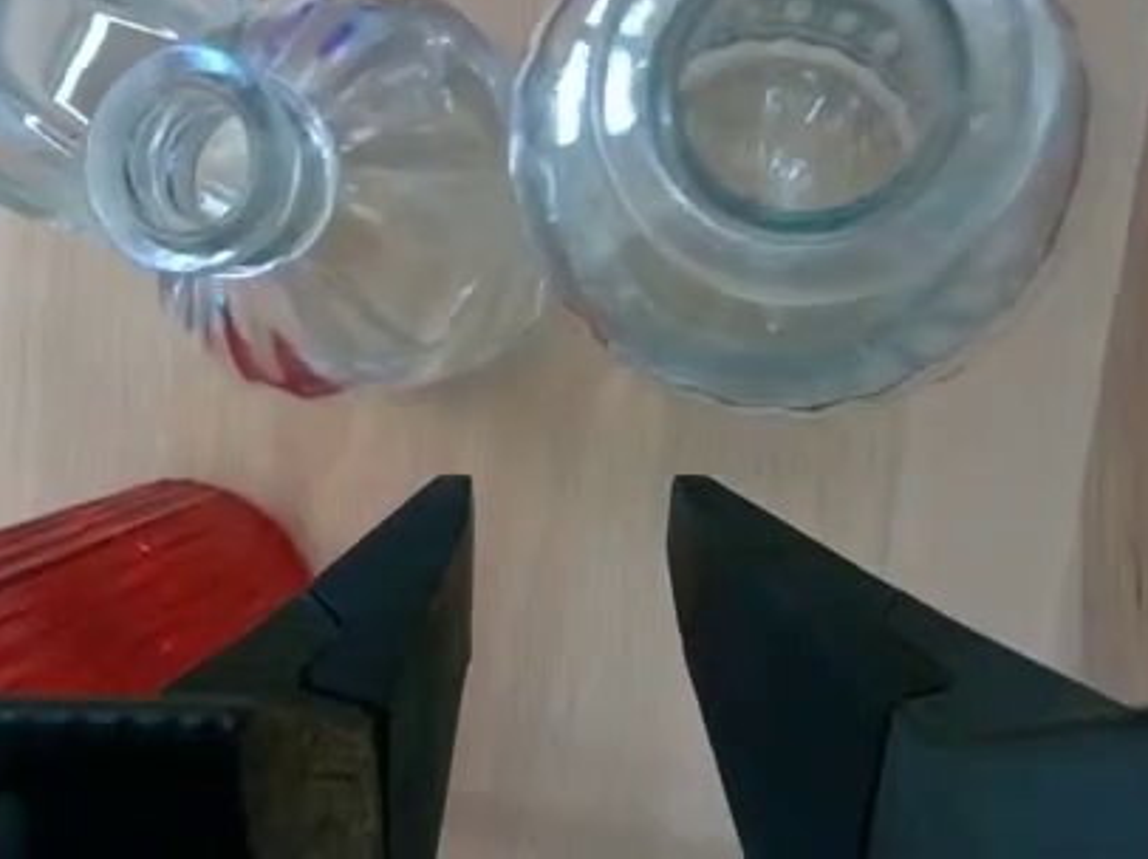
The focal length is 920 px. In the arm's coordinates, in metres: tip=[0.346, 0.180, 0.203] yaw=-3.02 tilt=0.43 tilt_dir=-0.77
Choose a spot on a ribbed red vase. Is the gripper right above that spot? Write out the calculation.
Ribbed red vase: pixel (83, 603)
Going straight down, the gripper lands at: (651, 456)
Gap right in the image ≈ -0.080 m
Gap up in the image ≈ -0.018 m
Image right, in the arm's axes = (cos(yaw), sin(yaw)) = (cos(-3.02), sin(-3.02)) = (-0.993, -0.121)
Image up, in the arm's axes = (-sin(yaw), cos(yaw)) = (0.121, -0.993)
Move = gap right × image right + gap up × image up = -0.080 × (-0.993, -0.121) + (-0.018) × (0.121, -0.993) = (0.077, 0.028) m
Goal = tip + move = (0.346, 0.180) + (0.077, 0.028) = (0.423, 0.208) m
Length of the move = √(0.077² + 0.028²) = 0.082 m
Lined up (within 0.02 m)? 0.082 ≥ 0.02, so no
